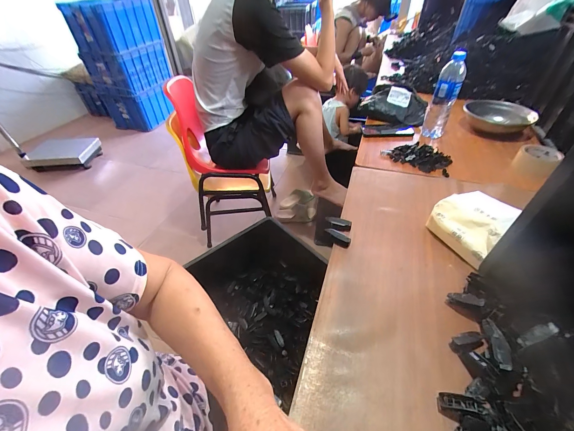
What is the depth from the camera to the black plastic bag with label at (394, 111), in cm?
97.2
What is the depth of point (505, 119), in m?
0.877
